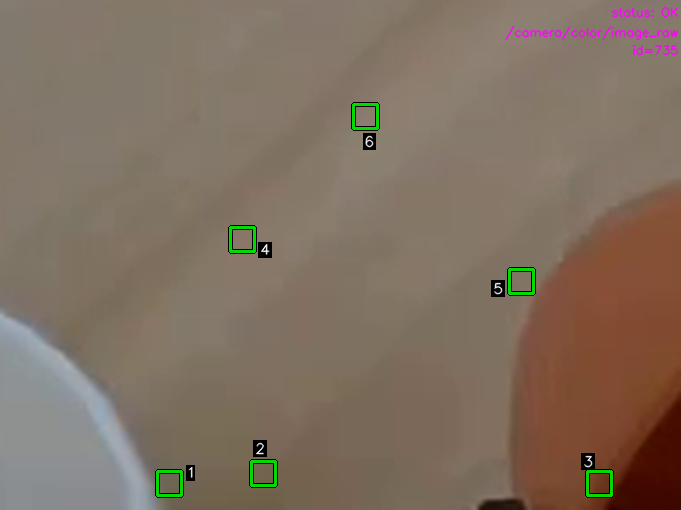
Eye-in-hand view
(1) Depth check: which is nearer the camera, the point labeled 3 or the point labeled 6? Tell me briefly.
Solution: Closer: the point labeled 3
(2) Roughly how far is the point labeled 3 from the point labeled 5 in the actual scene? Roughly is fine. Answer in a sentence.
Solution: It's about 19 cm.
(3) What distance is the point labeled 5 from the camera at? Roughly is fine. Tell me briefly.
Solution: Roughly 28 cm from the viewpoint.
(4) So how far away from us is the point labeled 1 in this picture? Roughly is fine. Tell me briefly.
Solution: 26 cm.
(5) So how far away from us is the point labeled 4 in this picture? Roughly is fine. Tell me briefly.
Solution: Somewhere near 27 cm.
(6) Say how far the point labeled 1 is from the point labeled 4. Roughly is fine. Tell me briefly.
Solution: 6 cm or so.
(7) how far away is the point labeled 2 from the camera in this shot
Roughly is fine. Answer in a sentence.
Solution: The depth is 26 cm.
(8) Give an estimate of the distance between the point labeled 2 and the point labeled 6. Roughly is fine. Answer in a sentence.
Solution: I'd say 9 cm.
